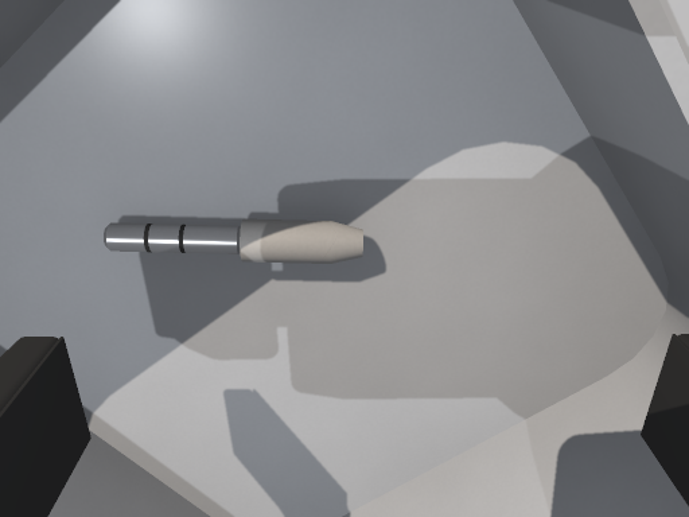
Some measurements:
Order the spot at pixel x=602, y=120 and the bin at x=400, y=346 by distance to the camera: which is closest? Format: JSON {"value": "spot at pixel x=602, y=120"}
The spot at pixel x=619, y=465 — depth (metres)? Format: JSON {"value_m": 0.13}
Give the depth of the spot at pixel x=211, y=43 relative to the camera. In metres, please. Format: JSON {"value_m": 0.11}
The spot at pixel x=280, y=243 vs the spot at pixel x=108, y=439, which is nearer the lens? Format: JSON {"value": "spot at pixel x=280, y=243"}
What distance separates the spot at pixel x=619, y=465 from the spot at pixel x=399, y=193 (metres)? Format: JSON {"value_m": 0.08}
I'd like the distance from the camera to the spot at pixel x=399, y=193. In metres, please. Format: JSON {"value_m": 0.12}
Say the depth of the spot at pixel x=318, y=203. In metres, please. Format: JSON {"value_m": 0.12}
